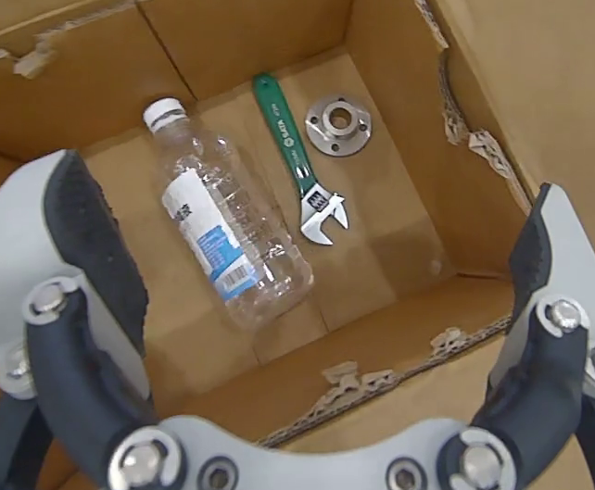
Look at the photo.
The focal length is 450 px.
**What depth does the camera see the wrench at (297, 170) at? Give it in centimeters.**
roughly 36.6 centimeters

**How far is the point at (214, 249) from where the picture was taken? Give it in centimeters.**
roughly 31.2 centimeters

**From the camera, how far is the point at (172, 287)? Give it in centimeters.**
roughly 36.9 centimeters

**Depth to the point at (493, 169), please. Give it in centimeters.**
roughly 23.6 centimeters

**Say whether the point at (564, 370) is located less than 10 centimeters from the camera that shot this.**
yep

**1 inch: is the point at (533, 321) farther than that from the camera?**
yep

